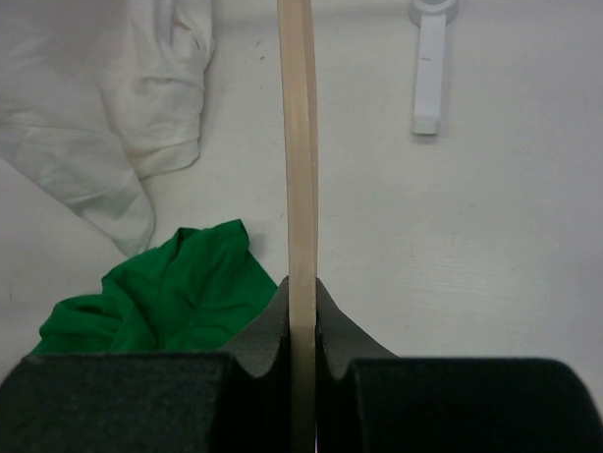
estimated 3D distance, the spot at column 301, row 252 to the spot at column 512, row 157 (inches) = 15.9
the spot at column 598, row 401 distance from lens (inches) = 13.4
the spot at column 512, row 157 z-depth (inches) = 16.5
the spot at column 237, row 240 observed depth (inches) = 17.1
spatial distance the spot at column 237, row 240 to the spot at column 548, row 225 (inches) = 13.0
camera range gap the spot at column 548, row 225 over the spot at column 301, row 252 (inches) = 11.5
sensor-to-spot at column 455, row 347 distance (inches) = 15.1
viewer distance to the spot at column 165, row 69 (inches) = 18.5
